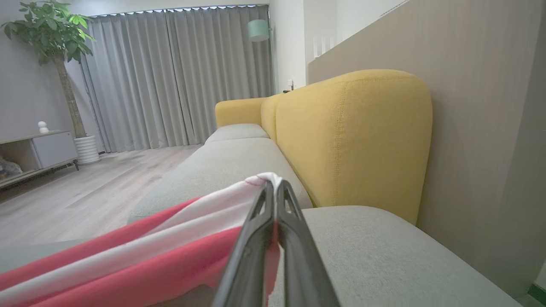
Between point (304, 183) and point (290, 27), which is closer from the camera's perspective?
point (304, 183)

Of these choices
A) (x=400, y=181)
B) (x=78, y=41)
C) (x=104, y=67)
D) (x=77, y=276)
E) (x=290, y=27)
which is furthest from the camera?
(x=104, y=67)

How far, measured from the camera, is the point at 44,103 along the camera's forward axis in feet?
7.937

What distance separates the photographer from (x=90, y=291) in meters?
0.096

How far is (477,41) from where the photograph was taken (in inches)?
17.83

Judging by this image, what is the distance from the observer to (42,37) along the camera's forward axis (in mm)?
2188

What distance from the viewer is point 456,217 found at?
21.62 inches

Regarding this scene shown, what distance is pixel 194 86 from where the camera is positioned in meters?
3.418

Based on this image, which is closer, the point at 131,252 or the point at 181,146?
the point at 131,252

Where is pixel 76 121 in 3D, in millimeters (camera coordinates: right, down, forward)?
(-2613, -658, 2704)

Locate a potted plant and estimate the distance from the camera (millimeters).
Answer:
[47,34], 2208 millimeters

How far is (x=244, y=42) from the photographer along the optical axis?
3.342 meters

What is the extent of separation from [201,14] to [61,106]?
2.363 metres

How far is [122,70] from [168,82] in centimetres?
70.0

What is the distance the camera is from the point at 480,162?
1.581 ft

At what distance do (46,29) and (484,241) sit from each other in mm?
3919

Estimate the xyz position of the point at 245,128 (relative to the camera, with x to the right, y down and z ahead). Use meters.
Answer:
(-0.297, -0.447, 2.210)

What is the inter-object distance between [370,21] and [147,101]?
3397 mm
